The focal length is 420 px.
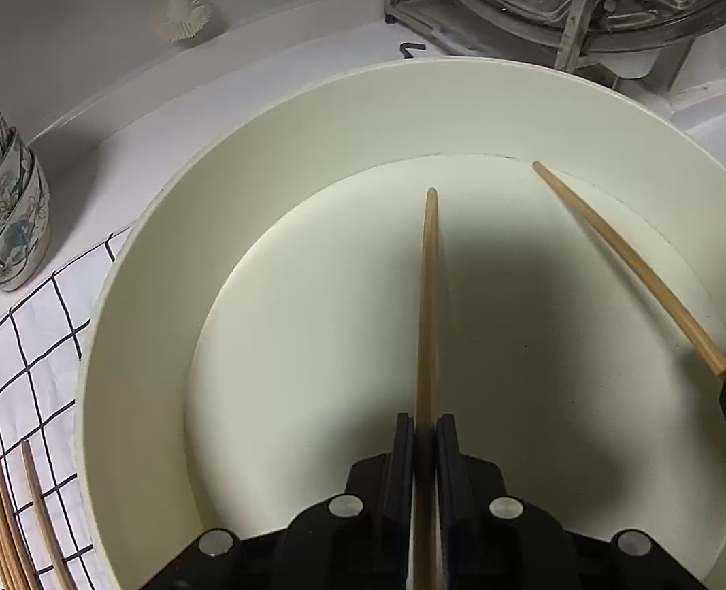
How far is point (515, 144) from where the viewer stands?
0.201 m

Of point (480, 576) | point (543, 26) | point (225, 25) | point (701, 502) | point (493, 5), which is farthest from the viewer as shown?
point (225, 25)

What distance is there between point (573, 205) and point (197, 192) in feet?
0.582

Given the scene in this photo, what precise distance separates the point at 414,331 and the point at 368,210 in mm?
66

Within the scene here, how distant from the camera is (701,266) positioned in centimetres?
16.3

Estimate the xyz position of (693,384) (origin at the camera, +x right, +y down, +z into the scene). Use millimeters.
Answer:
(149, 39, 143)

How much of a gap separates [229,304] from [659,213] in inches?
8.65

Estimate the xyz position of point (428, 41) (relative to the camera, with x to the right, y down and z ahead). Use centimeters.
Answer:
(5.0, -22.9, 32.3)

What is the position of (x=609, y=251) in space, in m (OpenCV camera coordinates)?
(0.120, -0.023, 0.179)

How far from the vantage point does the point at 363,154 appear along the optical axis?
200 millimetres

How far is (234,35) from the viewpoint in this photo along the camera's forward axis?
0.987 ft

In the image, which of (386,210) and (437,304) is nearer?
(437,304)

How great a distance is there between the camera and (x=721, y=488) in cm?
11.7

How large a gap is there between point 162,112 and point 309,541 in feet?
1.174

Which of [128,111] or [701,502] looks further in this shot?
[128,111]

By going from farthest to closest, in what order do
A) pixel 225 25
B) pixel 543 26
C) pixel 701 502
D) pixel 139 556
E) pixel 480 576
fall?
pixel 225 25, pixel 543 26, pixel 701 502, pixel 139 556, pixel 480 576

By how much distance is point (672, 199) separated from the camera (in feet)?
0.542

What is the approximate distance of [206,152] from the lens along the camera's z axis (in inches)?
5.94

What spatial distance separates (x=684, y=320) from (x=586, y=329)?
0.152 ft

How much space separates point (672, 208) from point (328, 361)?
7.33 inches

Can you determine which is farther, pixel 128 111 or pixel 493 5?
pixel 128 111

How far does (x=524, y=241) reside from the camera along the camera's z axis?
0.185 metres

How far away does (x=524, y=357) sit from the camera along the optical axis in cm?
15.8
